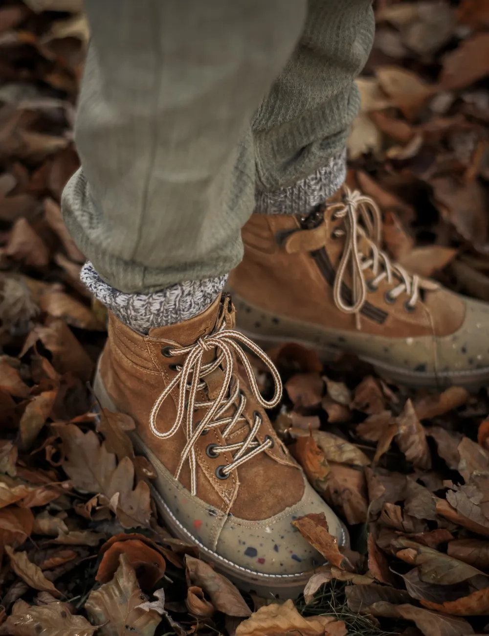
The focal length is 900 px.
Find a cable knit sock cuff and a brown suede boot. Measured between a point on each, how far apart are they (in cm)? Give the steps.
Cable knit sock cuff: at (155, 301), depth ≈ 57.6 cm
Brown suede boot: at (214, 446), depth ≈ 65.4 cm
Gap across the image ≈ 11.1 cm
Depth gap = 65.4 - 57.6 = 7.8 cm
Distance = sqrt(gap across the image^2 + depth gap^2) = sqrt(11.1^2 + 7.8^2) = 13.6 cm
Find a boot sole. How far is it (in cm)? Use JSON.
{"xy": [210, 556], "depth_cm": 66.0}
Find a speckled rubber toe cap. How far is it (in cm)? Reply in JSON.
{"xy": [238, 533], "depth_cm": 65.3}
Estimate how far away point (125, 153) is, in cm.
49.6
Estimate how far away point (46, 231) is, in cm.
89.9
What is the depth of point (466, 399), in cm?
77.1
